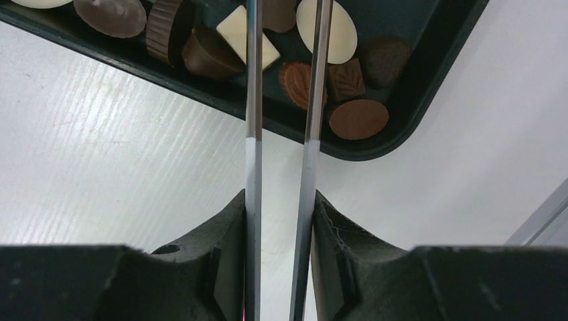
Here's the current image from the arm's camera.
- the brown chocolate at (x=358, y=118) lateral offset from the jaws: 4.7cm to the right
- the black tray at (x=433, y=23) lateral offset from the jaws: 9.1cm to the right
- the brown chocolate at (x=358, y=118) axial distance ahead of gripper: 4.8cm
